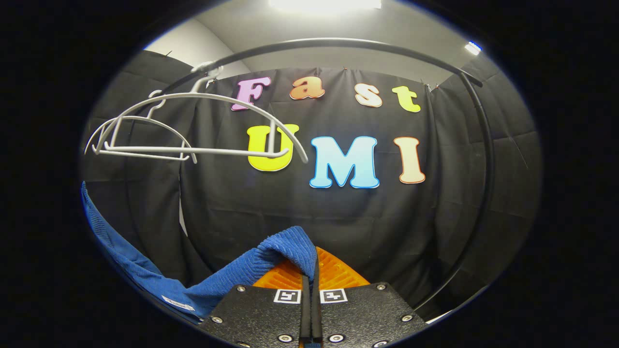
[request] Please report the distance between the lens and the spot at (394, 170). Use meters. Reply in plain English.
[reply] Along the camera's viewing axis, the spot at (394, 170) is 0.729 meters out.
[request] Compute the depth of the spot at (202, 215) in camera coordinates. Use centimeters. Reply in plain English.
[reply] The distance from the camera to the spot at (202, 215) is 77.5 centimeters.
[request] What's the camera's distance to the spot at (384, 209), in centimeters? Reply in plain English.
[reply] The depth of the spot at (384, 209) is 71.3 centimeters.
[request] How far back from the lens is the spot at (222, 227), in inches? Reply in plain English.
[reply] The estimated depth of the spot at (222, 227) from the camera is 30.2 inches.
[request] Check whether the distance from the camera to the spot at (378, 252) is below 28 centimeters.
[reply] no
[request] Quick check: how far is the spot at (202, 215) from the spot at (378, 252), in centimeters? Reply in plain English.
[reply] Taking depth into account, the spot at (202, 215) and the spot at (378, 252) are 107.3 centimeters apart.
